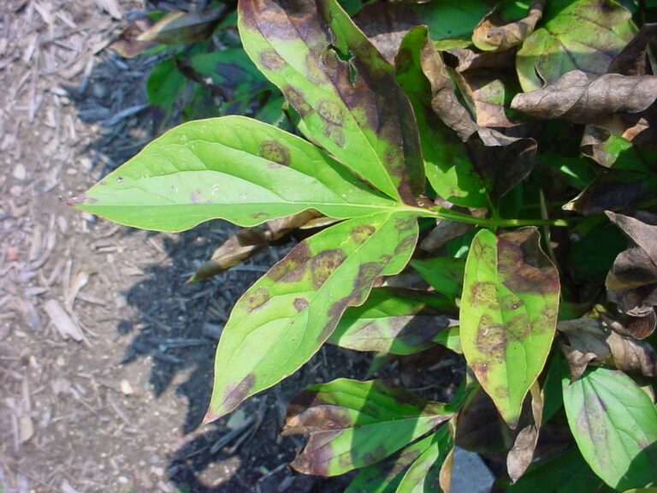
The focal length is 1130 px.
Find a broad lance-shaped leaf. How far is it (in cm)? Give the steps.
Location: (227, 181)
Edge pixels: (68, 201), (399, 206)
Apparent span = sqrt((399 - 68)**2 + (206 - 201)**2) = 331 px
True span ~ 10.6 cm
Distance = focal length * true span / apparent span = 1130 * 10.6 / 331 = 36.2 cm
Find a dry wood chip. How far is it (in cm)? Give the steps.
Location: (62, 321)
Edge pixels: (46, 301), (79, 341)
Apparent span = sqrt((79 - 46)**2 + (341 - 301)**2) = 52 px
True span ~ 2.9 cm
Distance = focal length * true span / apparent span = 1130 * 2.9 / 52 = 63.0 cm
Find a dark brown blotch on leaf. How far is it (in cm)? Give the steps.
Location: (291, 265)
Edge pixels: (274, 281), (309, 248)
Apparent span = sqrt((309 - 274)**2 + (281 - 248)**2) = 48 px
True span ~ 1.5 cm
Distance = focal length * true span / apparent span = 1130 * 1.5 / 48 = 35.3 cm
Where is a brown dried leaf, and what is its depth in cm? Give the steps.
Location: (478, 139)
Edge pixels: (420, 53), (517, 181)
Apparent span = sqrt((517 - 420)**2 + (181 - 53)**2) = 161 px
True span ~ 5.3 cm
Distance = focal length * true span / apparent span = 1130 * 5.3 / 161 = 37.2 cm
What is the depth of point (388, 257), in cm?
35.5
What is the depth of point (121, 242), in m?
0.638
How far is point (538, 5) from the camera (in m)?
0.405
